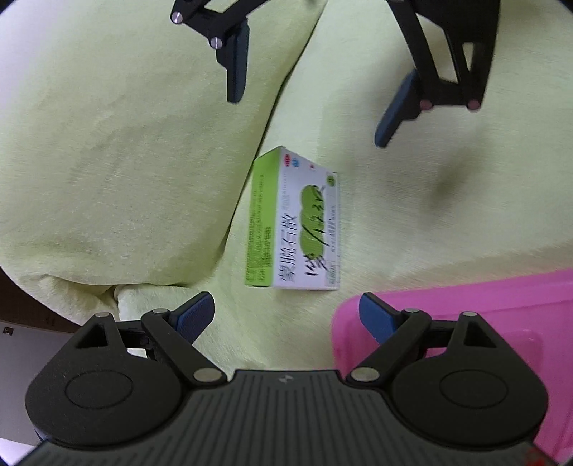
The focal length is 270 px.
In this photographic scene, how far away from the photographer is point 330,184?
0.826 feet

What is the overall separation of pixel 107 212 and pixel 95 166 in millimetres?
66

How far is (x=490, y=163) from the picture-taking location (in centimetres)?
15.2

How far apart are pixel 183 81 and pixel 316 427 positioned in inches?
14.62

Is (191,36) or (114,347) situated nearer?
(114,347)

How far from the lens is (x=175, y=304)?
1.302ft

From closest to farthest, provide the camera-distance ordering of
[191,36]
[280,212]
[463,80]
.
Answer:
[463,80] < [280,212] < [191,36]

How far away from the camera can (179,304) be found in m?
0.401

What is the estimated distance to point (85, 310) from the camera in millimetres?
325

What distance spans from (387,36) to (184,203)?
1.141ft

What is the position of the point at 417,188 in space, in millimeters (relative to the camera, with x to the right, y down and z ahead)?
(104, -37, 199)

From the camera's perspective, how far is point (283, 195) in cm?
20.9

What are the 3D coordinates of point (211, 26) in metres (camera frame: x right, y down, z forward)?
(-0.039, -0.105, 0.102)

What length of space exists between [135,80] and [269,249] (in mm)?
282

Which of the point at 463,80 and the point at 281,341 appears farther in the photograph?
the point at 281,341

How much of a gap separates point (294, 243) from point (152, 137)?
240 millimetres

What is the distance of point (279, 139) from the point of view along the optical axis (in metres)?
0.364

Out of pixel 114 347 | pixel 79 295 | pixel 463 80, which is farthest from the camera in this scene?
pixel 79 295

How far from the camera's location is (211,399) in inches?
2.02

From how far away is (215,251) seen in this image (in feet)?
1.434

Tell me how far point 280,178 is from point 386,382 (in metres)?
0.174

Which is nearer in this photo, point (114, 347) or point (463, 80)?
point (114, 347)

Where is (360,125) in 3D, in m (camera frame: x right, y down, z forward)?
(0.075, -0.113, 0.255)
